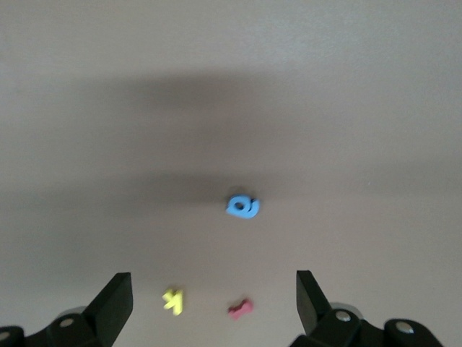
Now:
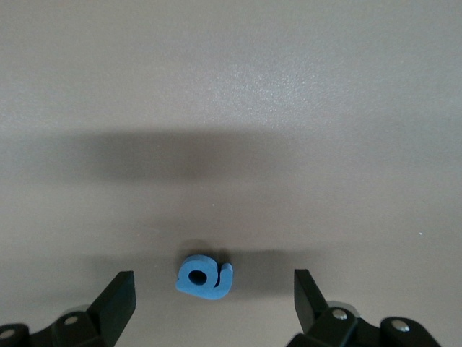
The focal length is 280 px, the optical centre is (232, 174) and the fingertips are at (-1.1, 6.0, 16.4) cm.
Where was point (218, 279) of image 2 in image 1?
[250, 207]
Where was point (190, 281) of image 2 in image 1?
[235, 208]
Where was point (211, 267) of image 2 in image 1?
[247, 201]
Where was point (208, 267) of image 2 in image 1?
[245, 200]
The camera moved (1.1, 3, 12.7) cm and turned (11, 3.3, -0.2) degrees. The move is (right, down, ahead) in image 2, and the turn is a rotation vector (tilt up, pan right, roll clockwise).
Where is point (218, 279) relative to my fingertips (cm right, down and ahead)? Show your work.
Match in image 1: (250, 207)
Lens distortion: small
With the camera's turn undone = (250, 207) rotated by (-11, -3.3, 0.2) degrees = (234, 263)
Shift in x = 234 - 218 = 16 px
Pixels from centre = 234 - 232 = 2 px
Depth = (focal length · move right - pixels from centre · move ahead) / shift = (280 · 1.1 - 2 · 12.7) / 16 = (308 - 25.4) / 16 = 282.6 / 16 = 17.7 cm
Right of the camera = (x - centre x) · depth / focal length = (218 - 232) · 17.7 / 280 = -0.9 cm
Down from the camera = (y - centre y) · depth / focal length = (279 - 174) · 17.7 / 280 = 6.6 cm
Offset = (right, down, depth) - fingertips = (-0.9, 6.6, 17.7) - (-1.1, 6.0, 16.4) = (0.2, 0.6, 1.3) cm
Would closing now pinch that exact spot? maybe
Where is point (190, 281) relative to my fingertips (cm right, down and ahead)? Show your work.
Match in image 1: (235, 208)
Lens distortion: small
With the camera's turn undone = (235, 208) rotated by (-11, -3.3, 0.2) degrees = (218, 265)
Shift in x = 218 - 190 = 28 px
Pixels from centre = 218 - 232 = -14 px
Depth = (focal length · move right - pixels from centre · move ahead) / shift = (280 · 1.1 - (-14) · 12.7) / 28 = (308 - (-177.8)) / 28 = 485.8 / 28 = 17.4 cm
Right of the camera = (x - centre x) · depth / focal length = (190 - 232) · 17.4 / 280 = -2.6 cm
Down from the camera = (y - centre y) · depth / focal length = (281 - 174) · 17.4 / 280 = 6.6 cm
Offset = (right, down, depth) - fingertips = (-2.6, 6.6, 17.4) - (-1.1, 6.0, 16.4) = (-1.5, 0.6, 1.0) cm
Would closing now pinch that exact spot? maybe
